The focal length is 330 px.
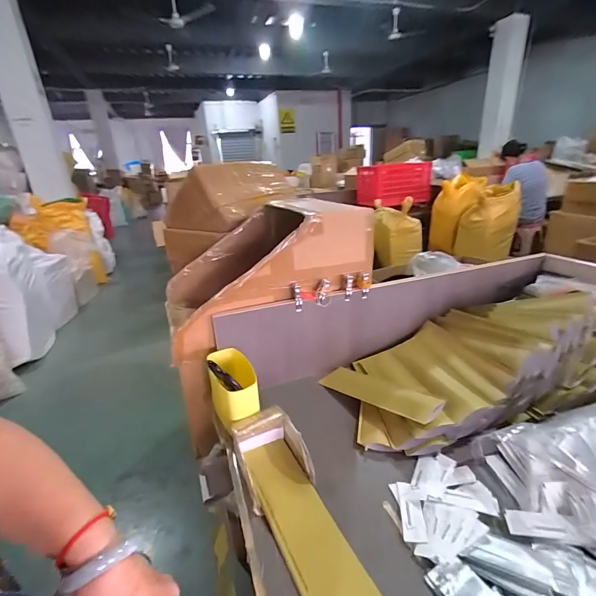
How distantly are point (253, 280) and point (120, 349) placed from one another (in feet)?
6.677

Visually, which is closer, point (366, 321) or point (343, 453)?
point (343, 453)

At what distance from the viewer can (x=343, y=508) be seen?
0.505 m

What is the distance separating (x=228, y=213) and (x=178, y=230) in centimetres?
23.0

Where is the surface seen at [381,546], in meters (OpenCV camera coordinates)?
(0.112, 0.334, 0.445)

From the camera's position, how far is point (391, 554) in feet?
1.419

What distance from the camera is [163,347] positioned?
2.278 metres

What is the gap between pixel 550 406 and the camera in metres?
0.620

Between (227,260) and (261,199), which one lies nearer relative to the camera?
(227,260)

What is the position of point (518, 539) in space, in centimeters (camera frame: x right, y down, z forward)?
(29.0, 31.7, 43.4)

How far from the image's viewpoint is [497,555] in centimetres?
41.7

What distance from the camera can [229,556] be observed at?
102.4cm

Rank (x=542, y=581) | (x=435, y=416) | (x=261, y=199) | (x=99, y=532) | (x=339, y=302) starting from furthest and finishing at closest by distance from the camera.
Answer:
(x=261, y=199), (x=339, y=302), (x=435, y=416), (x=542, y=581), (x=99, y=532)

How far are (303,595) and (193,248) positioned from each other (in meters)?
0.990

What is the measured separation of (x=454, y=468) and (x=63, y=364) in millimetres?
2500

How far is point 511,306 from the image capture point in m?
0.779

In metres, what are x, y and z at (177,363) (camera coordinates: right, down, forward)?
(-0.250, 0.136, 0.687)

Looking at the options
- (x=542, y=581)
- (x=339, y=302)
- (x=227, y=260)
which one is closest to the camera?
(x=542, y=581)

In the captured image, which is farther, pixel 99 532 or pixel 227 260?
pixel 227 260

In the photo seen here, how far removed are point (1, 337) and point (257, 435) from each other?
2.309 metres

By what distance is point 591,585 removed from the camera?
380 mm

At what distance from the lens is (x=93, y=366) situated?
2196 mm

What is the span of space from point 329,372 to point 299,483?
31.4 cm
